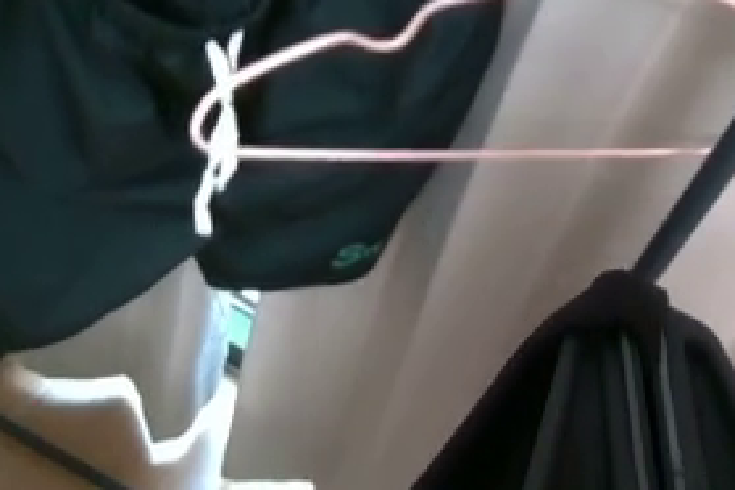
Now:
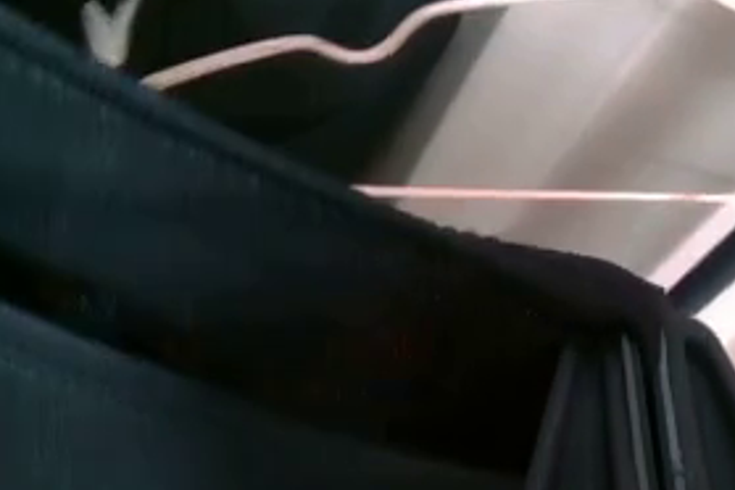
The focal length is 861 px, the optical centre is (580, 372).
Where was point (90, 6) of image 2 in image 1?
[211, 45]
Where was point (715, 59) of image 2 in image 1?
[714, 40]
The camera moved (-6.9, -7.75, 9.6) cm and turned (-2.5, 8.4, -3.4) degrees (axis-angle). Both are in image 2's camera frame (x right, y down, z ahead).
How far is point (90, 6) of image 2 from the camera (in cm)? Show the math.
Same point in image 1: (211, 45)
Lens distortion: too large to triangulate
Estimated depth ≈ 39.6 cm
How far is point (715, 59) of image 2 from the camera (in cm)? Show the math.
Same point in image 1: (714, 40)
Lens distortion: small
Corrected for the turn = (714, 40) rotated by (2.5, -8.4, 3.4) degrees = (609, 6)
Parallax in x = 609 - 715 = -106 px
Pixels from centre = 609 - 580 = 29 px
Depth = (focal length * move right - pixels from centre * move ahead) / parallax = (861 * (-6.9) - 29 * 9.6) / (-106) = (-5940.9 - 278.4) / (-106) = -6219.3 / (-106) = 58.7 cm
